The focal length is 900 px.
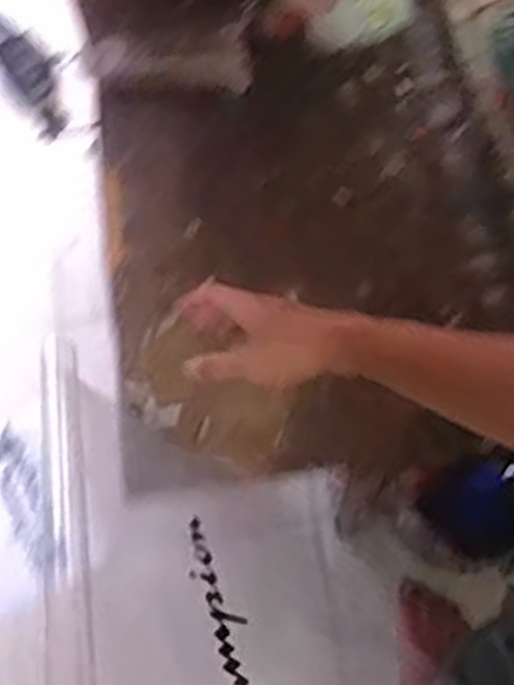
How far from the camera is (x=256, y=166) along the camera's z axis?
3.267ft

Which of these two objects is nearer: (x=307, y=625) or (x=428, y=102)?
(x=428, y=102)

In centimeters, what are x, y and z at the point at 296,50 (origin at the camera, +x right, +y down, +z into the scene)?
(4.8, -35.0, 104.5)

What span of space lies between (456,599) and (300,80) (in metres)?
0.839

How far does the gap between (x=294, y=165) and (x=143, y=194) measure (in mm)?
173

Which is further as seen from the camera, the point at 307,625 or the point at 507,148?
the point at 307,625

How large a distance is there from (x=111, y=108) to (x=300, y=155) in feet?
0.735

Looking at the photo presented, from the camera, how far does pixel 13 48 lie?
67.43 inches

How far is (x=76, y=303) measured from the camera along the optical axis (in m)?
1.625

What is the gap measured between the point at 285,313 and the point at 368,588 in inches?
35.96

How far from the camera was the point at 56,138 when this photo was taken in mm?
1744

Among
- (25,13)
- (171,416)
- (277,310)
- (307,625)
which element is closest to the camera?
(277,310)

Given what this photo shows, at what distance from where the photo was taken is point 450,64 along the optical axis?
3.408ft

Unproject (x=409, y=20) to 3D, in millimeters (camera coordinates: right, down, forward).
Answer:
(187, -389, 1048)

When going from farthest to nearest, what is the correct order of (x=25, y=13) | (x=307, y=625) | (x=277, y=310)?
(x=25, y=13), (x=307, y=625), (x=277, y=310)

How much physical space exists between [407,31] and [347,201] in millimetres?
246

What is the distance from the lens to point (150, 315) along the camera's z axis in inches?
38.78

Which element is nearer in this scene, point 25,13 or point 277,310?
point 277,310

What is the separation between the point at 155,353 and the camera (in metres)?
0.950

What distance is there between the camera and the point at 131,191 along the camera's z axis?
0.997 meters

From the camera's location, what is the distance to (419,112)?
3.351ft

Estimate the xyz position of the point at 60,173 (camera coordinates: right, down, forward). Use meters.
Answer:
(-0.389, -0.333, 1.752)

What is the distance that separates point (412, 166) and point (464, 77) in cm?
13.5
